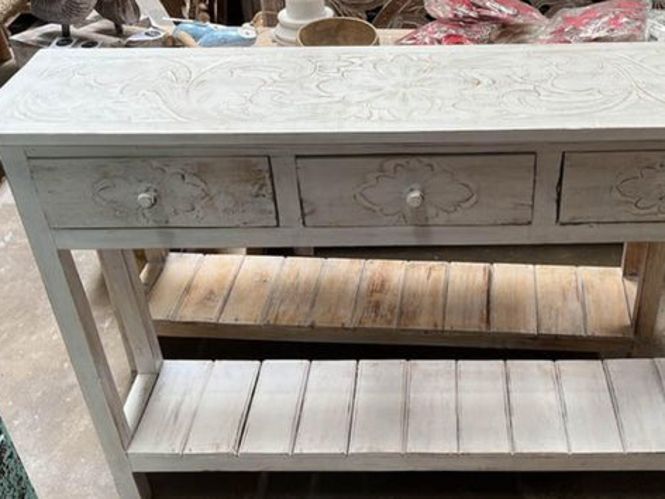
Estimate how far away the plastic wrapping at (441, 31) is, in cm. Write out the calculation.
Opposite edges: (408, 32), (498, 32)
Physical size: about 22.6 cm
Size in pixels = 498 - 408 = 90 px
Focal length: about 800 px
Distance = focal length * physical size / size in pixels = 800 * 22.6 / 90 = 200.9 cm
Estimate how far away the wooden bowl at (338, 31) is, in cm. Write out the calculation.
Opposite edges: (297, 32), (377, 32)
Physical size: about 19.1 cm
Size in pixels = 377 - 297 = 80 px
Distance = focal length * physical size / size in pixels = 800 * 19.1 / 80 = 191.0 cm
